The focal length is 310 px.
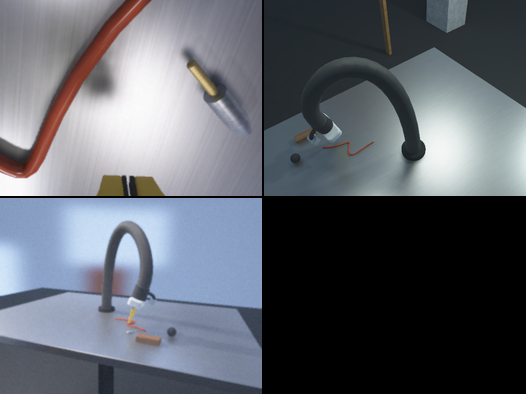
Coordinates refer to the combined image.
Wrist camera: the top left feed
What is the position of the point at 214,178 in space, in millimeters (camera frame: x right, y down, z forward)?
(41, 39, 158)

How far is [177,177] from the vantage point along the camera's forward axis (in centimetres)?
15.4

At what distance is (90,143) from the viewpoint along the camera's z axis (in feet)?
0.439

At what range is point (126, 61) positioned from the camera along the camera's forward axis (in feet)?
0.378

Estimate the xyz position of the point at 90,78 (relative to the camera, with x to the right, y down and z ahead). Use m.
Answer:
(-0.016, -0.007, 0.117)

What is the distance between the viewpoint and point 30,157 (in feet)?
0.417

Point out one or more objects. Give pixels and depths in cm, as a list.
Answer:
- plug (222, 102): 12.0 cm

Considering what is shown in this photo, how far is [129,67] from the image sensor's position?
0.117m

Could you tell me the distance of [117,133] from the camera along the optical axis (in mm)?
133

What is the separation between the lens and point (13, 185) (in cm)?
14.0

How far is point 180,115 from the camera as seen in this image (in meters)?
0.133

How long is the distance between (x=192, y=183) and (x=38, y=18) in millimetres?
108

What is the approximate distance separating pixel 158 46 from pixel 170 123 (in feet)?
0.121
